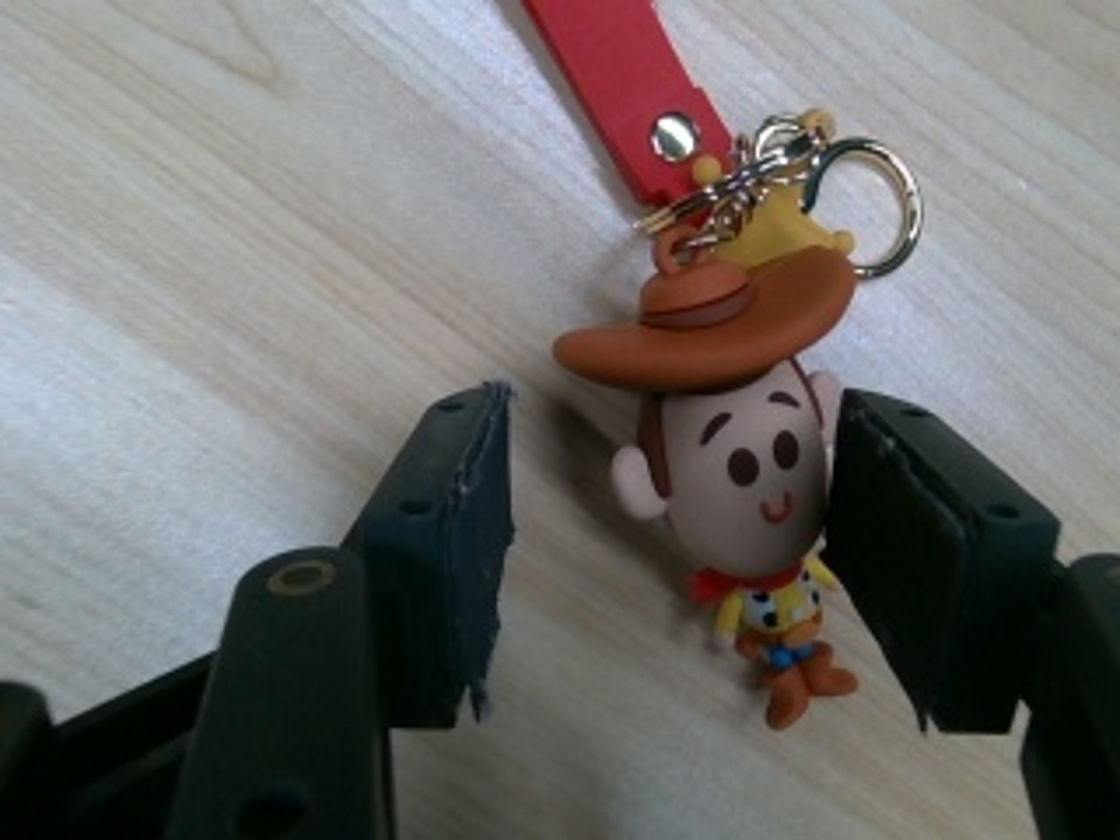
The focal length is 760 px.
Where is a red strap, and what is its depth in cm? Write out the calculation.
Position in the image: (607, 40)
Edges: (586, 108), (678, 57)
Apparent size = sqrt((678 - 586)^2 + (108 - 57)^2) = 105 px
Physical size ≈ 1.6 cm
Distance from the camera = focal length * physical size / apparent size = 760 * 1.6 / 105 = 11.6 cm
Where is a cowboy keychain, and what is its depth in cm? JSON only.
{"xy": [747, 295], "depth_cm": 9.2}
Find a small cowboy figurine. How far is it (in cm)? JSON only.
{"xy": [719, 470], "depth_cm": 8.8}
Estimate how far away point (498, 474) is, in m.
0.09
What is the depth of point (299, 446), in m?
0.11
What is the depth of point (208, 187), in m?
0.11
